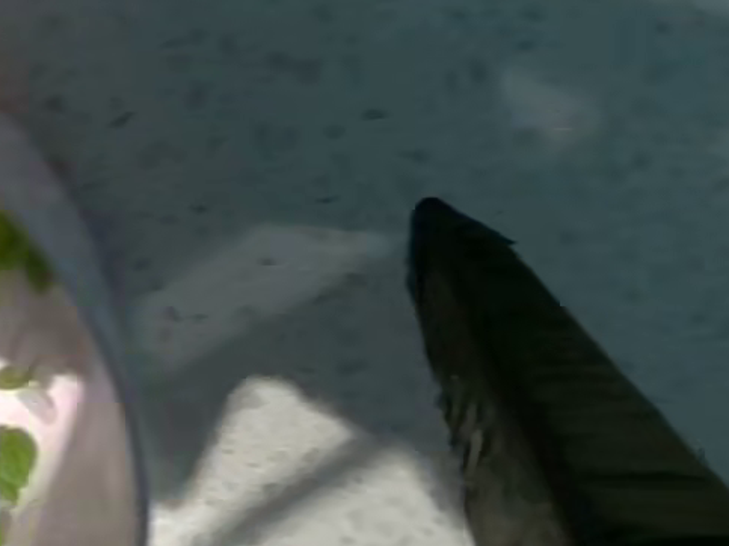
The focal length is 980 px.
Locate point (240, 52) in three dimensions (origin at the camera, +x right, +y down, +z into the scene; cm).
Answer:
(-1.7, -3.0, 13.1)

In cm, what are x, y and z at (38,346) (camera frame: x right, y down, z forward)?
(-5.0, 1.2, 14.3)

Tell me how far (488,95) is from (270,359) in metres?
0.051

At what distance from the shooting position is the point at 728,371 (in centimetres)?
15.9

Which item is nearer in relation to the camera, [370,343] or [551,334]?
[551,334]

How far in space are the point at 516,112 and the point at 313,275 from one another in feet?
0.119

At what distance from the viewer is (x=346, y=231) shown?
144 millimetres

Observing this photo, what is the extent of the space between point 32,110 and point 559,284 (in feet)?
0.264

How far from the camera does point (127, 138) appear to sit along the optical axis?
0.134m

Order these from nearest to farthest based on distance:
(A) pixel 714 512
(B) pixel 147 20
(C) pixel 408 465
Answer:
(A) pixel 714 512
(B) pixel 147 20
(C) pixel 408 465

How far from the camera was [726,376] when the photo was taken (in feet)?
0.522

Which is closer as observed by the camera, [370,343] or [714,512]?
[714,512]

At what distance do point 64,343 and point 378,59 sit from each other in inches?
2.44

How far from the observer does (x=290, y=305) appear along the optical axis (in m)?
0.148

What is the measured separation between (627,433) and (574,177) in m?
0.053

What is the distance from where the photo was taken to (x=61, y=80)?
13.0 cm

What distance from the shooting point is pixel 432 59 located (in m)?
0.134

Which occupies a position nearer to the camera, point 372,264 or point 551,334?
point 551,334

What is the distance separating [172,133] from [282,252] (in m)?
0.024

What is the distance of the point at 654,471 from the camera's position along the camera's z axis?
94 millimetres

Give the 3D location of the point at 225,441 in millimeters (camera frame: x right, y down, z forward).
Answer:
(-23, 28, 157)

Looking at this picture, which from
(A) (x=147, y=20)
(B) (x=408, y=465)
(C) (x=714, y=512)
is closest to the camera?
(C) (x=714, y=512)

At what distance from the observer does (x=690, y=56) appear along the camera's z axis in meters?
0.137
